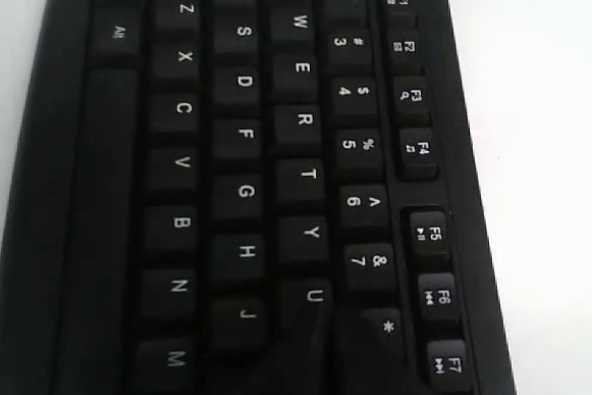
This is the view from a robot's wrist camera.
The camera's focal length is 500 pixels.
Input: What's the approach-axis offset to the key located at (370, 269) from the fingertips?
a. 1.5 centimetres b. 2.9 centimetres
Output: b
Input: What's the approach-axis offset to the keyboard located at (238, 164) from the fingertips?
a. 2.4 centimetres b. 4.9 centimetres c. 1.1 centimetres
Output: b
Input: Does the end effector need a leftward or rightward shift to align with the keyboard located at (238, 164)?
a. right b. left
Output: b
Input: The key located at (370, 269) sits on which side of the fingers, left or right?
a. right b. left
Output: a
